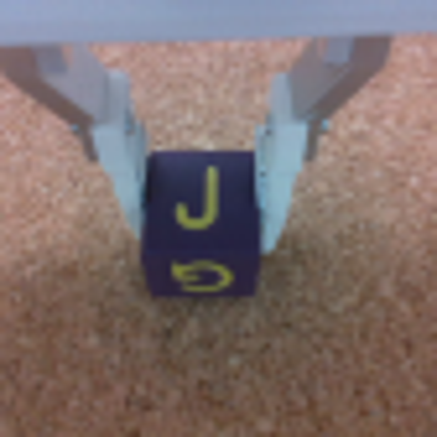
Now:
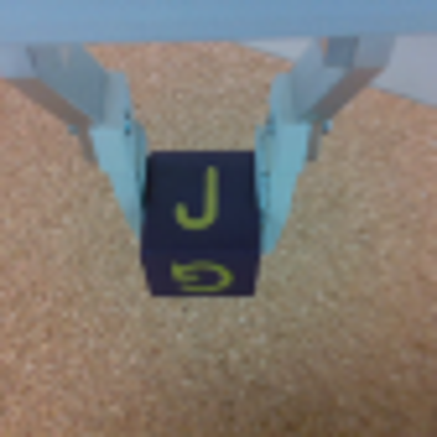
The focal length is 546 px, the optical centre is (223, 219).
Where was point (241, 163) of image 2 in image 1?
moved
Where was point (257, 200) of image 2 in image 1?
moved
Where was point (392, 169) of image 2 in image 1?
out of view
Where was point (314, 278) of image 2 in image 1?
[382, 254]
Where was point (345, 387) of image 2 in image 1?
out of view
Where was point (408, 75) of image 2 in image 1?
out of view
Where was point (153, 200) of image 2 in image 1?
moved
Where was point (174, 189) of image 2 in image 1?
moved
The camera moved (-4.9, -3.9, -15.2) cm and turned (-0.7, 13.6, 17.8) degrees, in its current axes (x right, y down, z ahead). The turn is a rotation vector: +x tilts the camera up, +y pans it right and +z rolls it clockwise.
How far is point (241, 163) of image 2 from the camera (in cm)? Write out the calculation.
Match in image 1: it moved, so can't triangulate
Depth ≈ 17.9 cm
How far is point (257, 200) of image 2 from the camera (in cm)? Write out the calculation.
Match in image 1: it moved, so can't triangulate
Depth ≈ 17.2 cm
